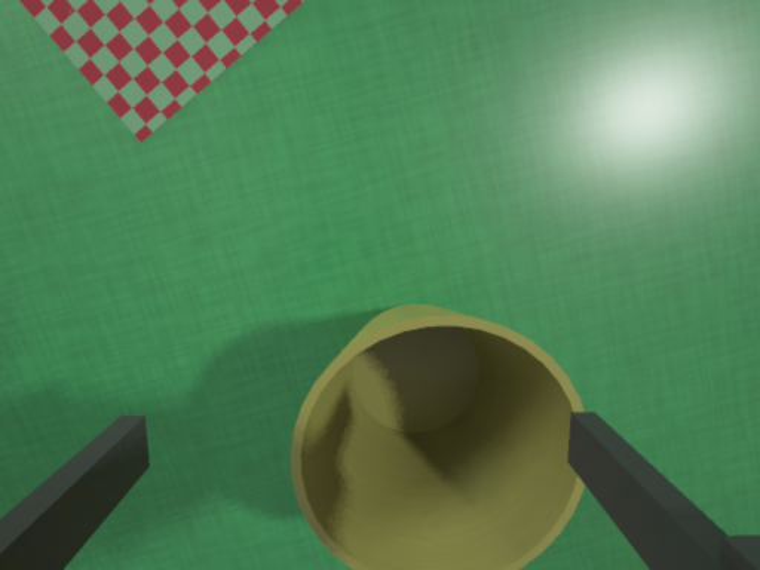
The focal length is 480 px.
For the tool tip to get to the cup, move it 3.2 cm to the right, 5.0 cm down and 8.9 cm forward.
The spot at column 92, row 25 lies to the gripper's left.
The approach depth from the fingertips to the spot at column 564, row 299 is about 10.4 cm.
The planar move that aligns the end effector with the spot at column 564, row 299 is 9.2 cm to the right and 1.4 cm up.
Measured from the fingertips, the spot at column 526, row 210 is 13.7 cm away.
The approach depth from the fingertips to the spot at column 92, row 25 is about 10.2 cm.
